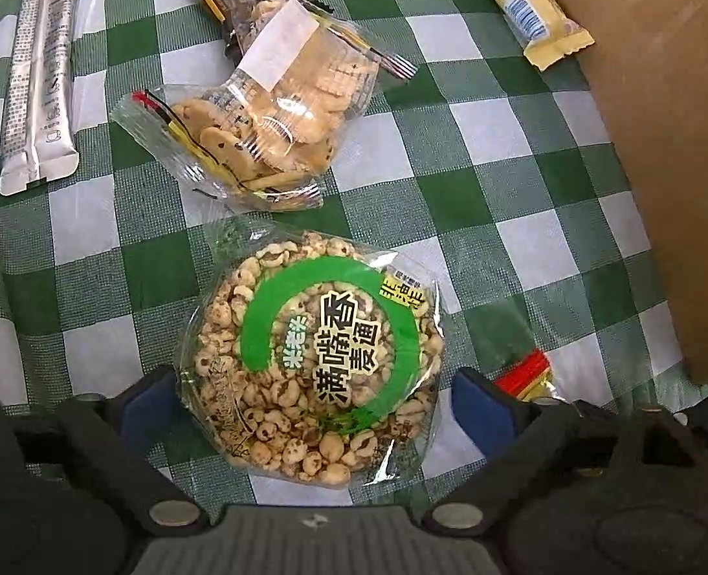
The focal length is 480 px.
Give me the depth of pixel (210, 262). [millimeters]
Answer: 179 millimetres.
Which one is farther, camera-wise: pixel (561, 273) or pixel (415, 421)?
Answer: Pixel (561, 273).
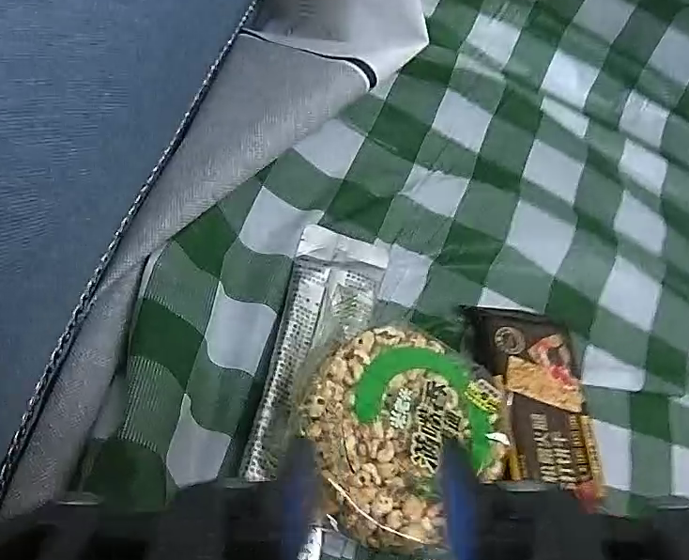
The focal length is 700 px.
Give me the depth of pixel (105, 197). [millimeters]
Answer: 225 millimetres.
Which one is farther, camera-wise: pixel (141, 293) or pixel (278, 47)?
Answer: Pixel (278, 47).
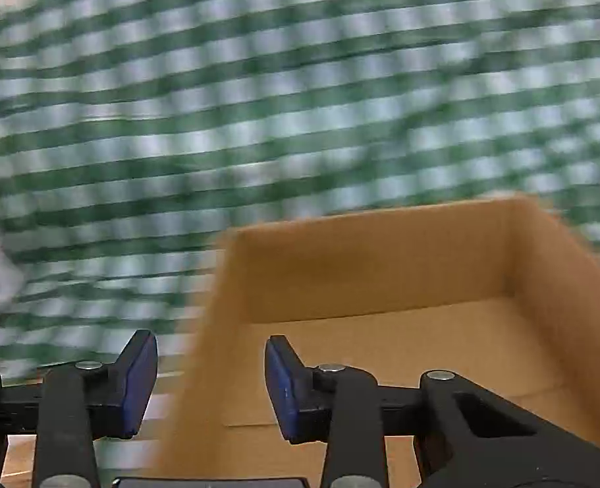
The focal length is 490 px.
Give me the depth of pixel (485, 343). [millimeters]
Answer: 409 millimetres.
Which one is farther, camera-wise: pixel (526, 102) or pixel (462, 310)?
Answer: Pixel (526, 102).
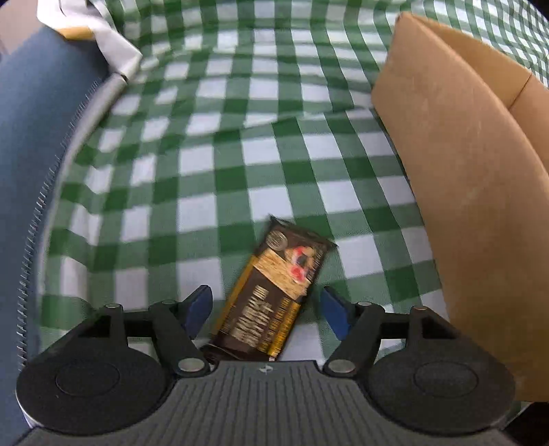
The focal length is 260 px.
Give me the depth of pixel (148, 367). [millimeters]
Answer: 54 millimetres.
Which one is farther, camera-wise: pixel (203, 137) or pixel (277, 278)?
Answer: Pixel (203, 137).
